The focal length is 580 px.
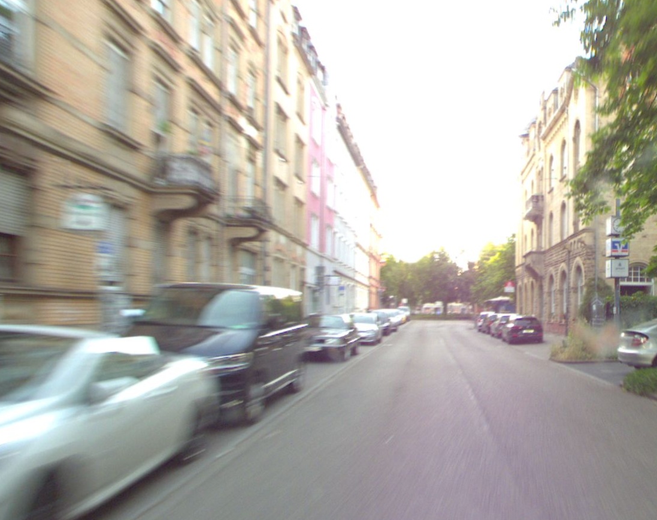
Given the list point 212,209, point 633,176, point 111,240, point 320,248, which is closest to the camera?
point 633,176

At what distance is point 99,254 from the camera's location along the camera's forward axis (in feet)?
43.1

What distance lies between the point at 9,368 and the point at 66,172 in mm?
8339

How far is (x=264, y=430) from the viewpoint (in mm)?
7805

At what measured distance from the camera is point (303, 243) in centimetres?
3402

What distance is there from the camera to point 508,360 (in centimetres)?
1760

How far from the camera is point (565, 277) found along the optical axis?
3212cm

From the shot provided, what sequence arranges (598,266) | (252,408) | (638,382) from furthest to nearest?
(598,266), (638,382), (252,408)

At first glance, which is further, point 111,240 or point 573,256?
point 573,256

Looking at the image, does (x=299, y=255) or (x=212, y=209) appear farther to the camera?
(x=299, y=255)

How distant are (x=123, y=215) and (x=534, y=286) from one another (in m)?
33.3

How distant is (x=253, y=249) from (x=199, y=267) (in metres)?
5.49

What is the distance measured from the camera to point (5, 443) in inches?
143

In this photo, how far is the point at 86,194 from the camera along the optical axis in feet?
42.2

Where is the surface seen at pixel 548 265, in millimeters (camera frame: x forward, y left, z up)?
(35488, -14296, -281)

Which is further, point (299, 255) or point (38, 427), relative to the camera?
point (299, 255)

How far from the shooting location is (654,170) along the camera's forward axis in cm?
1017

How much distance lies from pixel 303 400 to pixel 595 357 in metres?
10.8

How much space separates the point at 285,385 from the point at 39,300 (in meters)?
4.91

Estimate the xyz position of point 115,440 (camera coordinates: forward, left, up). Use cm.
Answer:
(465, 149, -133)

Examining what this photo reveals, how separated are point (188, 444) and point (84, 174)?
9.15 meters

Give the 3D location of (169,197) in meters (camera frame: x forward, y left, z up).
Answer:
(16.48, 3.82, 1.53)

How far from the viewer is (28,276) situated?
39.7 feet
